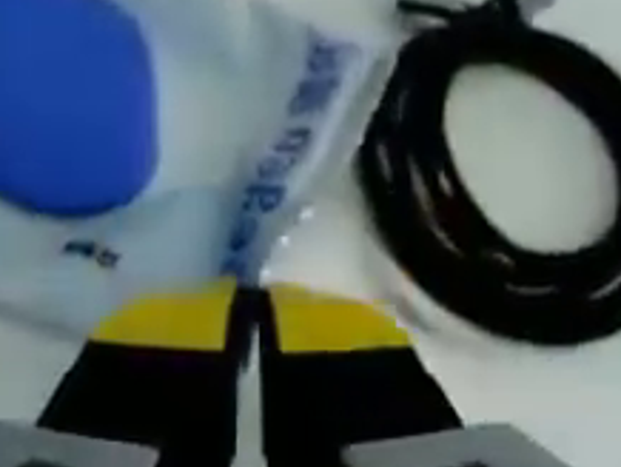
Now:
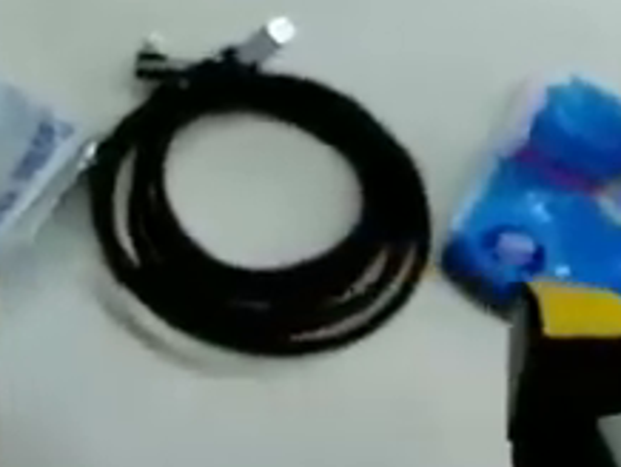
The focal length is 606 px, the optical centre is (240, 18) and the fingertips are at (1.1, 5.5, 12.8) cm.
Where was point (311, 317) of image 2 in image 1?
[585, 310]
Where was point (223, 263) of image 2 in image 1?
[508, 241]
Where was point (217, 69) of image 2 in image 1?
[494, 16]
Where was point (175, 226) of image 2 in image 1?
[460, 190]
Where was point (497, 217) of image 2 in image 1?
out of view
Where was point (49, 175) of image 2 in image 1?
[343, 110]
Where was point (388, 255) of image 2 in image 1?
out of view
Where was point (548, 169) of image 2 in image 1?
out of view
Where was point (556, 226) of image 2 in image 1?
out of view
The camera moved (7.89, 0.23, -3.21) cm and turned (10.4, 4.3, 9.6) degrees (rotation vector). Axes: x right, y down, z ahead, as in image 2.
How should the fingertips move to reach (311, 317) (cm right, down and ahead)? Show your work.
In image 1: (585, 310)
Lens distortion: too large to triangulate
Depth ≈ 15.6 cm
Right of the camera ≈ 2.0 cm
Down from the camera ≈ 8.5 cm
Offset = (right, down, depth) - fingertips = (2.0, 8.5, 15.6) - (1.1, 5.5, 12.8) = (0.9, 3.0, 2.8) cm
If I closed now, would that point be between the fingertips? no
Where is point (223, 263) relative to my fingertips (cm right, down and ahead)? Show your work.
In image 1: (508, 241)
Lens distortion: too large to triangulate
Depth ≈ 16.9 cm
Right of the camera ≈ -0.5 cm
Down from the camera ≈ 7.3 cm
Offset = (right, down, depth) - fingertips = (-0.5, 7.3, 16.9) - (1.1, 5.5, 12.8) = (-1.6, 1.8, 4.1) cm
If I closed now, would that point be between the fingertips? no
